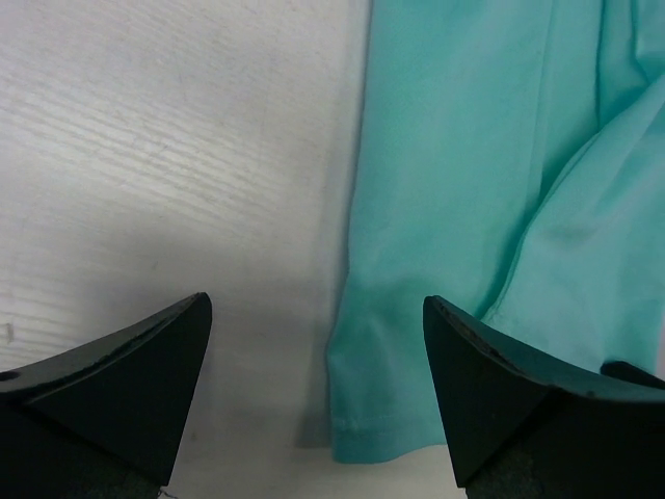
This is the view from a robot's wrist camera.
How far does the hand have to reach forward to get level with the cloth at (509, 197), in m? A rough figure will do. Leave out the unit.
0.07
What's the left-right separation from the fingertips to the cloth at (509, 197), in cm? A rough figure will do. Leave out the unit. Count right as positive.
+9
